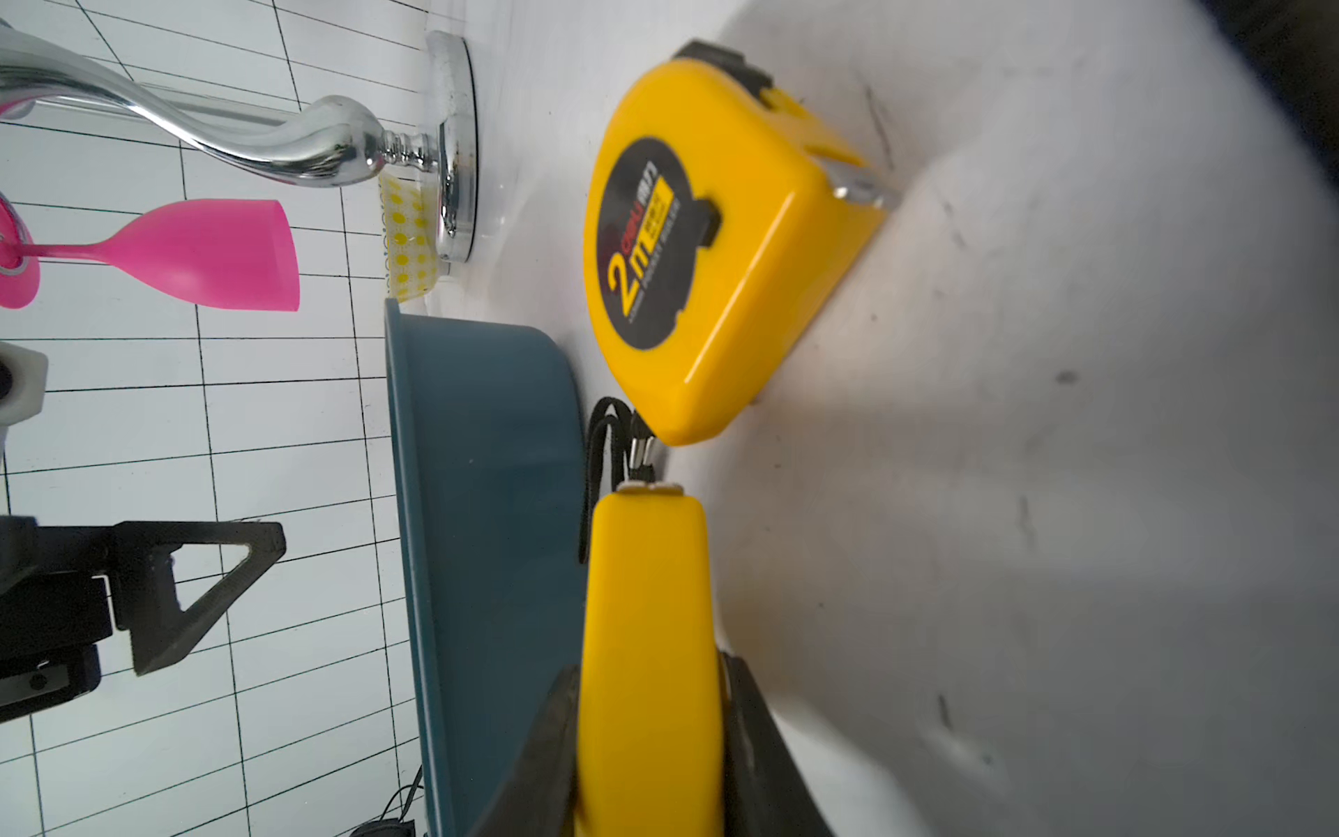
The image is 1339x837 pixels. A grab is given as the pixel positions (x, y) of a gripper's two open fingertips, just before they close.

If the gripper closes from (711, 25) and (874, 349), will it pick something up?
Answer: Yes

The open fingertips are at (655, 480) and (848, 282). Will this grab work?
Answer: No

